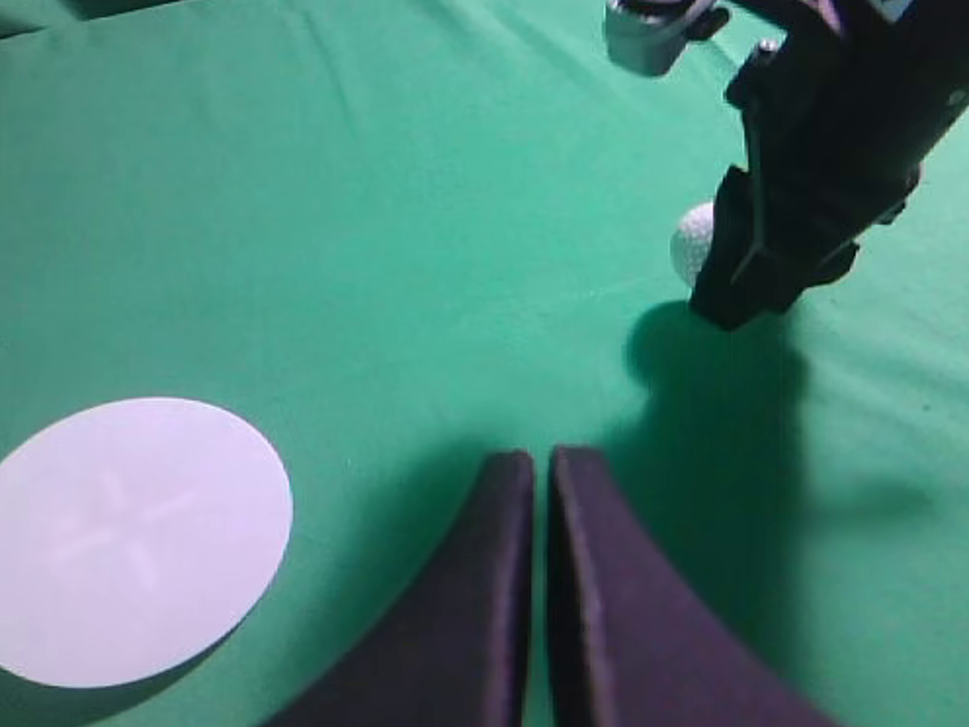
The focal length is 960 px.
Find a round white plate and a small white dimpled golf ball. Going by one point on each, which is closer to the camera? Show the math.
Round white plate: pixel (118, 546), depth: about 35.7 cm
Small white dimpled golf ball: pixel (694, 233), depth: about 41.0 cm
Compare the depths: 35.7 < 41.0
Closer to the camera: round white plate
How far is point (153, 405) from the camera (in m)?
0.400
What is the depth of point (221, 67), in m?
0.592
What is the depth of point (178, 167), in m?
0.526
